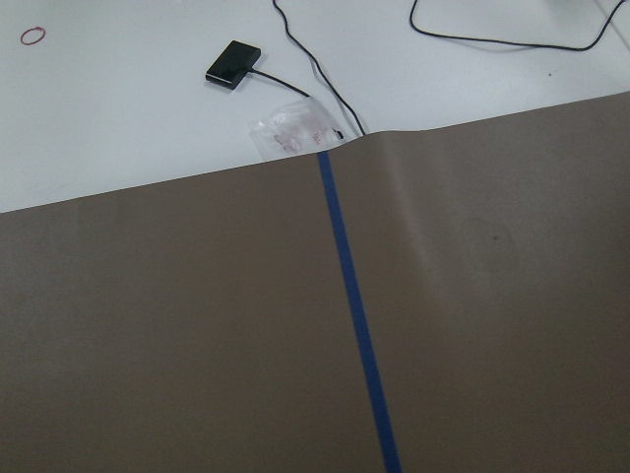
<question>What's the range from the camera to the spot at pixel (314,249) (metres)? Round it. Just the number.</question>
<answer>0.38</answer>
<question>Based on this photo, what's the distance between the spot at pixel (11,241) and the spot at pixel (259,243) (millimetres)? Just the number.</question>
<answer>233</answer>
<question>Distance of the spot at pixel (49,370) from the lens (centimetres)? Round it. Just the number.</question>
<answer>36</answer>
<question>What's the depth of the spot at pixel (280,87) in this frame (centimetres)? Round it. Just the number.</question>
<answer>60</answer>
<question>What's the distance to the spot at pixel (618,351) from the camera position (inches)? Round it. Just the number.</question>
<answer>12</answer>
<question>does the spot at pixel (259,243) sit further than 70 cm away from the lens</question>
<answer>No.</answer>
